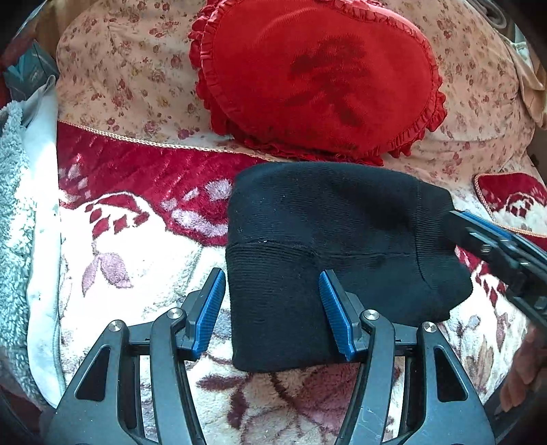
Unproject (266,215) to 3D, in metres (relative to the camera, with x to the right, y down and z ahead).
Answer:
(-0.002, -0.006, 0.133)

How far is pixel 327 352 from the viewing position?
93 mm

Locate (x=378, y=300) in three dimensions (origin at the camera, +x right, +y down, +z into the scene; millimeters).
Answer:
(73, 51, 124)

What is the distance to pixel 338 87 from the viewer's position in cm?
22.0

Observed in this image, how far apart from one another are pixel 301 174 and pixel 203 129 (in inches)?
11.40

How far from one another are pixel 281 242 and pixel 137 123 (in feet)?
1.312

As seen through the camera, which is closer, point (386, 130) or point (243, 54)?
point (243, 54)

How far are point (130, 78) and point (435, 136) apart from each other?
64.5 cm

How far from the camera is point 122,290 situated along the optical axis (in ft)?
0.500

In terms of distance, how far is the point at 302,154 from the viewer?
0.298 metres

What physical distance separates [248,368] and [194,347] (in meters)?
0.039

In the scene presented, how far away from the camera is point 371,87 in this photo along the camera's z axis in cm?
21.3

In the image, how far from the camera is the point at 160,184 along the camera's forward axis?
22.3 cm

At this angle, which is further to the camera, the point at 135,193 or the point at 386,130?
the point at 386,130

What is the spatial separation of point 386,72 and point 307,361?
32.5 cm

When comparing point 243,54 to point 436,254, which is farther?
point 243,54

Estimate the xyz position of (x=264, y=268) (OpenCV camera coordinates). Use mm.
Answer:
(-3, 24, 114)

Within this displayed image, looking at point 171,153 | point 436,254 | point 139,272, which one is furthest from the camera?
point 171,153

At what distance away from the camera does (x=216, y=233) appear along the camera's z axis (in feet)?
0.606

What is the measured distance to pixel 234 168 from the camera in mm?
235

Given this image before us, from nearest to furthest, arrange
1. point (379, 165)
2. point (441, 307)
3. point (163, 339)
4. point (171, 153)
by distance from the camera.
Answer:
1. point (163, 339)
2. point (441, 307)
3. point (171, 153)
4. point (379, 165)

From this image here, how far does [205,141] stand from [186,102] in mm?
94

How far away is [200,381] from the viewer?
0.121 meters
